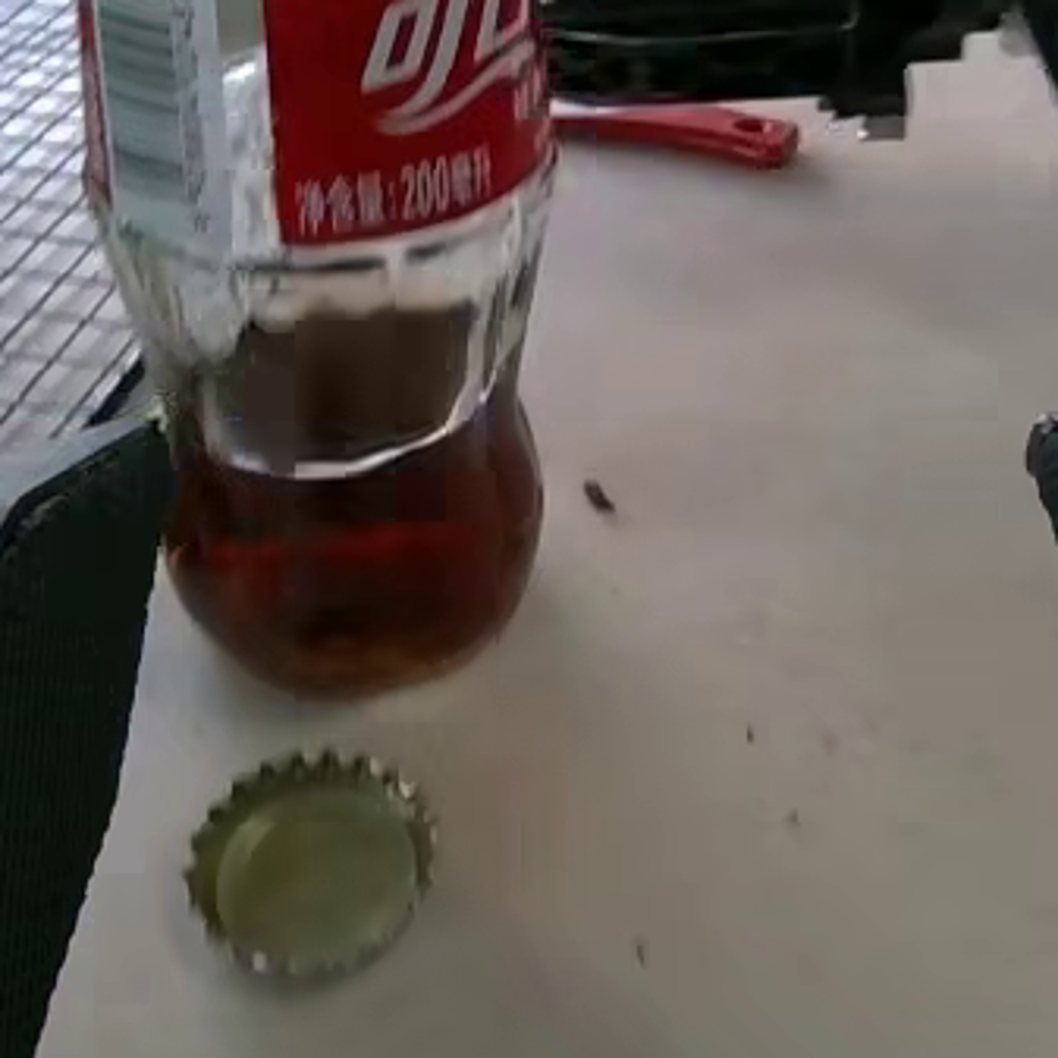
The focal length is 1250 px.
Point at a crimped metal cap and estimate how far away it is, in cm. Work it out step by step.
Position in the image: (312, 858)
Opposite edges: (234, 953), (394, 772)
Size in pixels = sqrt((394 - 234)^2 + (953 - 772)^2) = 242 px
Physical size ≈ 3.0 cm
Depth = focal length * physical size / size in pixels = 1250 * 3.0 / 242 = 15.5 cm
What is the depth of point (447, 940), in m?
0.15
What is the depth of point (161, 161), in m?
0.14
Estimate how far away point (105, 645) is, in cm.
8.4
